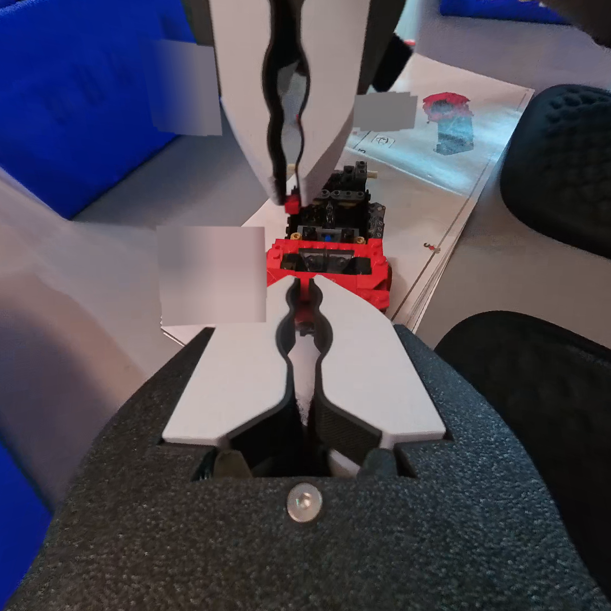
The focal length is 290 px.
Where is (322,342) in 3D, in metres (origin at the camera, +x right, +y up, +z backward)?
(0.006, -0.013, -0.103)

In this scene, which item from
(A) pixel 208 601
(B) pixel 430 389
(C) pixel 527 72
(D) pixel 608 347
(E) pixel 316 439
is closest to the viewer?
(A) pixel 208 601

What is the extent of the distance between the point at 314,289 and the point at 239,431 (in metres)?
0.065

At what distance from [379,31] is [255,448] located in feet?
0.492

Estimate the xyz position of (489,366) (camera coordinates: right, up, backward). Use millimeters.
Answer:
(91, -30, -145)

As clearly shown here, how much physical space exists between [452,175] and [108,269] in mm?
258

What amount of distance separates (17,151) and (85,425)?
0.155m

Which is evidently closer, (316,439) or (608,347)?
(316,439)

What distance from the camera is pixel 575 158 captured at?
0.209 metres

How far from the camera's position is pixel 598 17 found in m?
0.180

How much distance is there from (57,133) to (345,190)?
7.08 inches

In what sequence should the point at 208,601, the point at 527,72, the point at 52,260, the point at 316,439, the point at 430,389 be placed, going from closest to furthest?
1. the point at 208,601
2. the point at 430,389
3. the point at 316,439
4. the point at 52,260
5. the point at 527,72

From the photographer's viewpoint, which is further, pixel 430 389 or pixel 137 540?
pixel 430 389

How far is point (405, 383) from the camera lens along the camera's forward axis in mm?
76

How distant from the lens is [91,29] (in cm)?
15.8

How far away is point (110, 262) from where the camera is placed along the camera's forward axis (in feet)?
0.631

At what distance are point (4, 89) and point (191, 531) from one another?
0.216 metres

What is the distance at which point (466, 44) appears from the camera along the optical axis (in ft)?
1.072

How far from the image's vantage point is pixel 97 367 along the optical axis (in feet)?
0.529

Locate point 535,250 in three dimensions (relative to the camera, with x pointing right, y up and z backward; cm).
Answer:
(15.5, 3.8, -19.6)

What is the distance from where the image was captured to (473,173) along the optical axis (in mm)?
229

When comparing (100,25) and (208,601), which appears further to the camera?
(100,25)

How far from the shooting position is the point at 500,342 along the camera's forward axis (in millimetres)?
150
